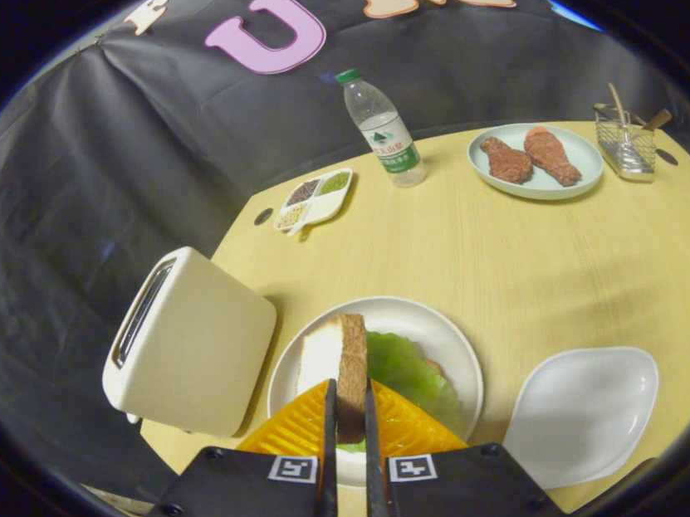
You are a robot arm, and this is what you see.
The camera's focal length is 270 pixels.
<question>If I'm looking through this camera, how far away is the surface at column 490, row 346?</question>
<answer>The depth is 198 millimeters.</answer>
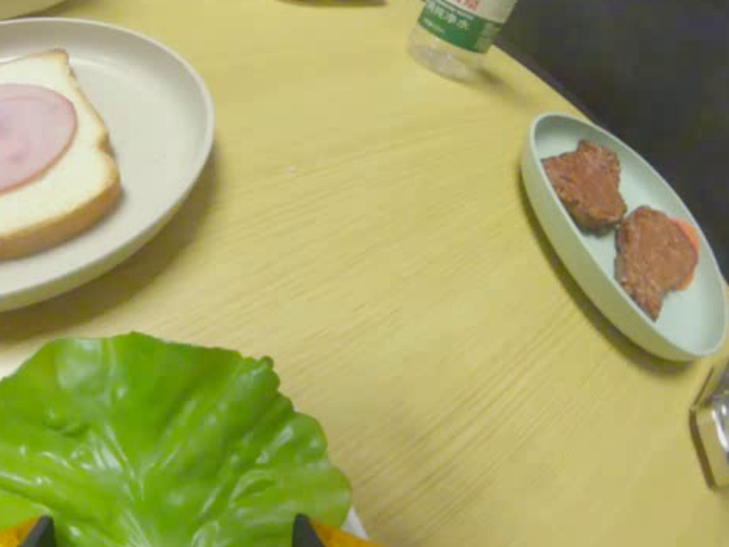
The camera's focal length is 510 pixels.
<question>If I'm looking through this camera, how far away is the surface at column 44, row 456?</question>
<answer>The depth is 108 millimeters.</answer>
